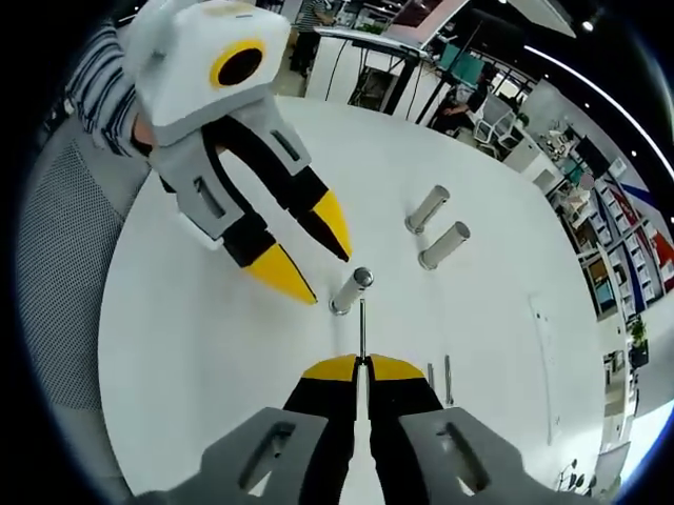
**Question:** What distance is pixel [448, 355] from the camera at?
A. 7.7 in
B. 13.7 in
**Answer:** A

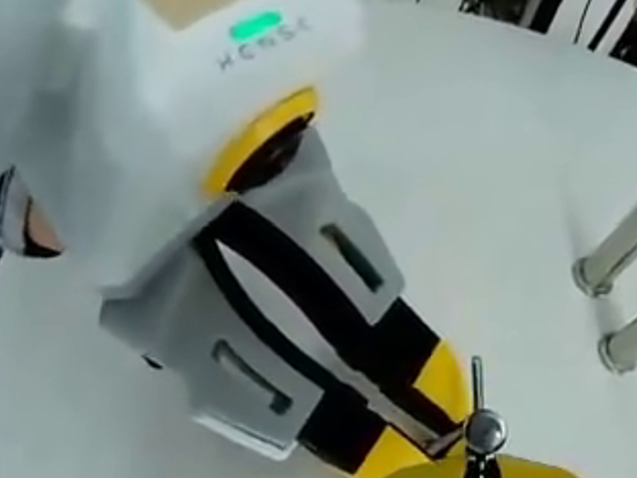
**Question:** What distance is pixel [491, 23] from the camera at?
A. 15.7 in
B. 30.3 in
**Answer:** A

